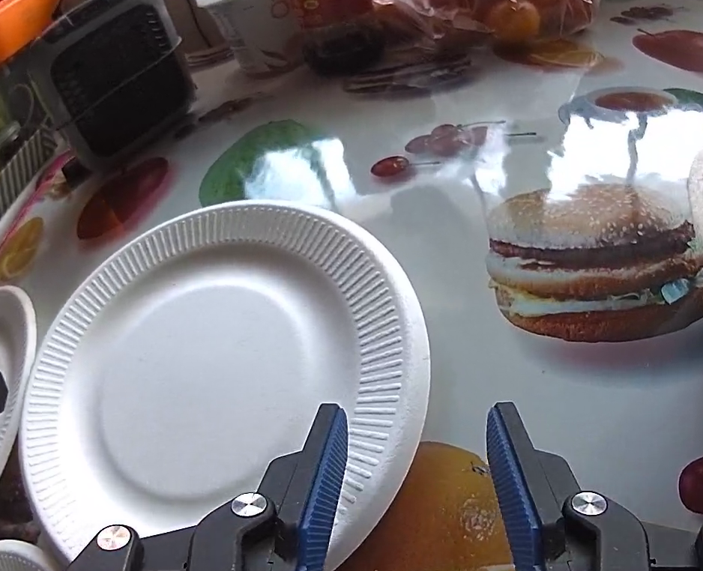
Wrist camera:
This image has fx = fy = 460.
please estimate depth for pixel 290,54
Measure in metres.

0.359 m

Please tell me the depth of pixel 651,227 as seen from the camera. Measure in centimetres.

16.1 cm

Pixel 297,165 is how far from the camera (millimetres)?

254 mm

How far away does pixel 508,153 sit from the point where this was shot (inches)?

8.4 in

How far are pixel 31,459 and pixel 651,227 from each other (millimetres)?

273 mm

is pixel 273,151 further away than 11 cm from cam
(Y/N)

Y

